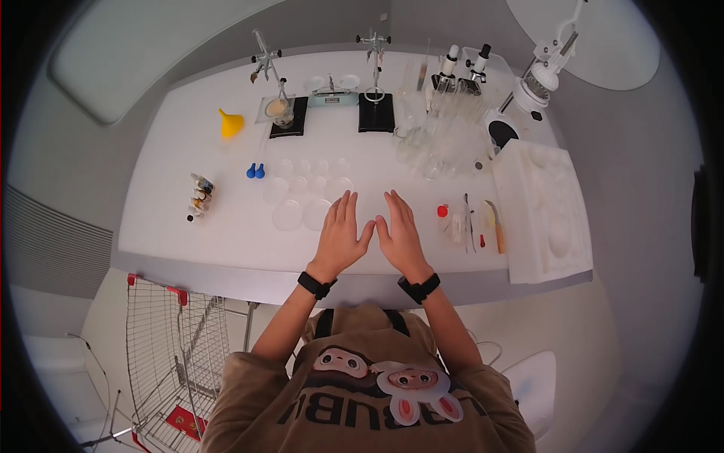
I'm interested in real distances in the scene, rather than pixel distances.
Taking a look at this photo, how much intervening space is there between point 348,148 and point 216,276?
635 millimetres

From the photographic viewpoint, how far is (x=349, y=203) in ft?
1.517

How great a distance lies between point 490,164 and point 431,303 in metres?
0.603

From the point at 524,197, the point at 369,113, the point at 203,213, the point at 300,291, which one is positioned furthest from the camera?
the point at 369,113

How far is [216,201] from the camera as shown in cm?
71.0

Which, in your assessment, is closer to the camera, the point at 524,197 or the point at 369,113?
the point at 524,197

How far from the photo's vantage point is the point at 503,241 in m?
0.636

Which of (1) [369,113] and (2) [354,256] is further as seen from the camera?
(1) [369,113]

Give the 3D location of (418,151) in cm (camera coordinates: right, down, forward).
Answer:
(19.6, -23.4, 69.3)

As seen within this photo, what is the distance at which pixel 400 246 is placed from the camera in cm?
41.8

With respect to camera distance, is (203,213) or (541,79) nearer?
(541,79)

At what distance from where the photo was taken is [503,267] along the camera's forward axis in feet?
2.090

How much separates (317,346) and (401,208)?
0.311m

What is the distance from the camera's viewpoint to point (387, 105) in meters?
0.848

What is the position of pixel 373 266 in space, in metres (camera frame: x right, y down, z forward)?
(0.050, 0.123, 0.671)

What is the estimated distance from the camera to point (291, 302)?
0.386 m

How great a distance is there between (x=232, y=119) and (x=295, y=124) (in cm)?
27.7

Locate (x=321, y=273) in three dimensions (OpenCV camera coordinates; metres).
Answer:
(-0.063, 0.088, 0.404)

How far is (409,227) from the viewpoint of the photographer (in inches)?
17.16

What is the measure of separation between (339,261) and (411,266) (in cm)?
13.2

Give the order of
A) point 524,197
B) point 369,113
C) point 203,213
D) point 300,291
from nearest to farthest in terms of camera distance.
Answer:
point 300,291
point 524,197
point 203,213
point 369,113

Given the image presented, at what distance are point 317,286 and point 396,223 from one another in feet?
0.607

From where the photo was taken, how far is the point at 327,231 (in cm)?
44.6
